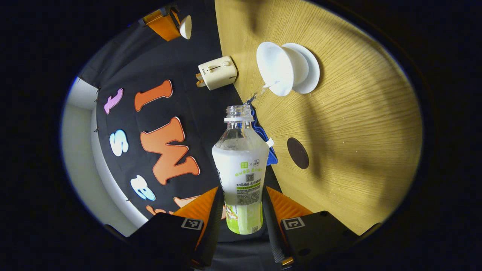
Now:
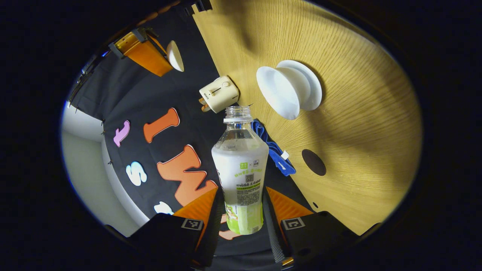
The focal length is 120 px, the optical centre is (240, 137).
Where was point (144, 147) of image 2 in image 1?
[132, 115]
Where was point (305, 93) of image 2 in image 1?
[301, 75]
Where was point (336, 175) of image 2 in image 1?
[318, 170]
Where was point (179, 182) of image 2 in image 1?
[159, 155]
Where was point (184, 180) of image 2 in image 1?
[164, 153]
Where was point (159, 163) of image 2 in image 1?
[142, 133]
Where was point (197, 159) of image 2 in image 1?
[181, 132]
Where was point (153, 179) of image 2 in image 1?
[134, 149]
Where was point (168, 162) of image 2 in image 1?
[152, 132]
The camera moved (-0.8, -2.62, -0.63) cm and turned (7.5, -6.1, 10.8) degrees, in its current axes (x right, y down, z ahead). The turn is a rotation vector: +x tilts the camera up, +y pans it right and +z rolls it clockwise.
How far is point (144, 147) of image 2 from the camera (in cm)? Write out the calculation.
Same point in image 1: (132, 115)
Lens distortion: too large to triangulate
Estimated depth ≈ 64.9 cm
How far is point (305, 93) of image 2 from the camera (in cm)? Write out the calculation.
Same point in image 1: (301, 75)
Lens distortion: too large to triangulate
Estimated depth ≈ 11.7 cm
